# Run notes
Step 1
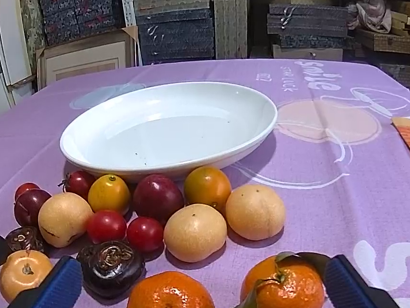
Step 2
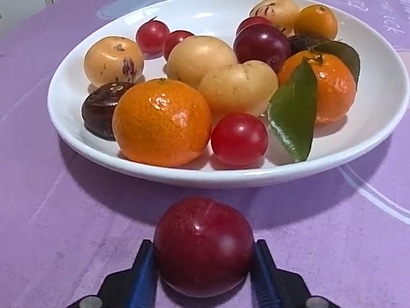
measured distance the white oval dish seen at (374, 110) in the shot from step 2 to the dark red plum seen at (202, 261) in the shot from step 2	13.8 cm.
